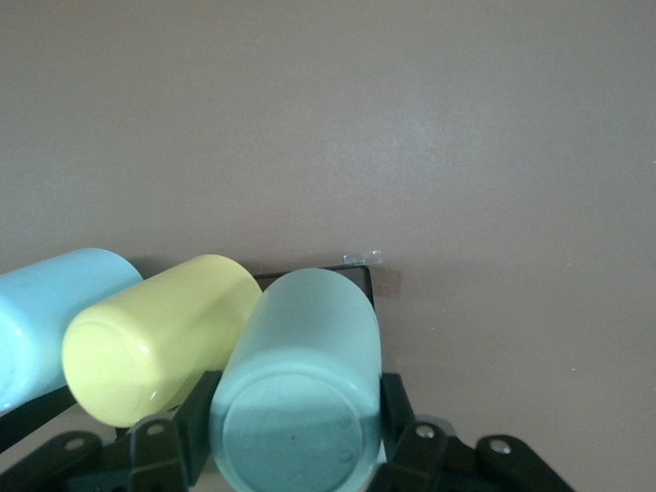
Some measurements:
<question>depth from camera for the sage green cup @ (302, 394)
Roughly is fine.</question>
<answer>0.12 m</answer>
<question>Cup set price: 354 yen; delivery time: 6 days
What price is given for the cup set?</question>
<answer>The cup set is priced at 354 yen.</answer>
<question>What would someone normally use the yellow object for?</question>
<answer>Holding drinks</answer>
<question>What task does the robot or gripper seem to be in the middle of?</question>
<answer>Possibly picking up or placing cups</answer>
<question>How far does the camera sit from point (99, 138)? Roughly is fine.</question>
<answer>0.32 m</answer>
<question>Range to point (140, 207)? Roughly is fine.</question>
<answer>0.33 m</answer>
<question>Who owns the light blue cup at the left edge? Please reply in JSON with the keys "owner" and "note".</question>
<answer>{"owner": null, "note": "The photo can't show who owns the cup."}</answer>
